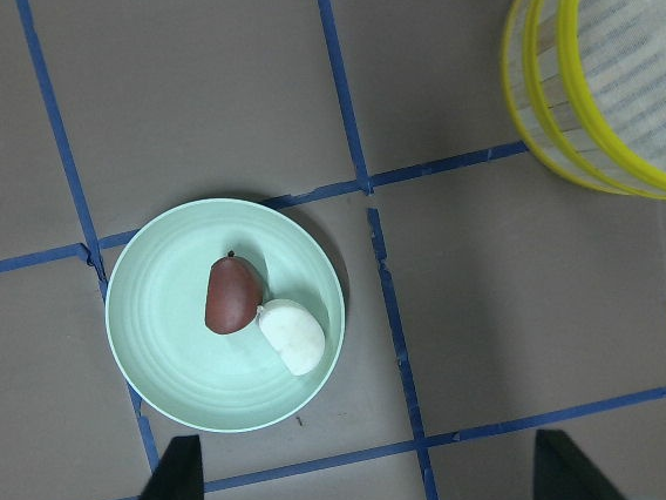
Give me the depth of the plate at (168, 333). No need to be exact. Don't use digits.
forty-eight centimetres

Give me the depth of the spot at (11, 61). No need to be exact. Don't use digits.
forty-five centimetres

Give me the depth of the spot at (618, 299). No need to be exact. Don't use digits.
forty-eight centimetres

Give me the depth of the mango at (232, 295). No need to be exact. Don't use digits.
forty-three centimetres

Give me the depth of the spot at (588, 313). No need to be exact. Don't use digits.
forty-eight centimetres

